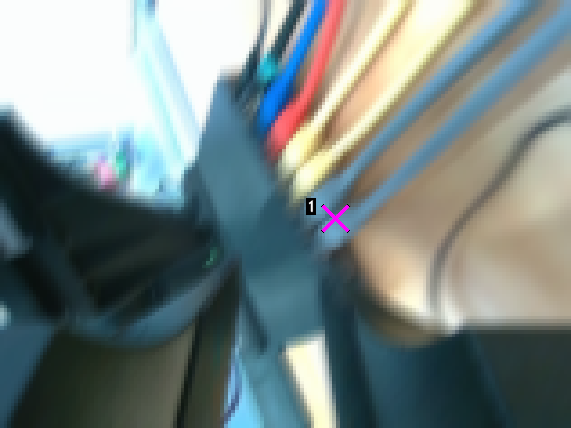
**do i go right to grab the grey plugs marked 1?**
Yes.

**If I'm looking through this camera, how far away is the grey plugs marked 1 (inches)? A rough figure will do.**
I'd say 6 inches.

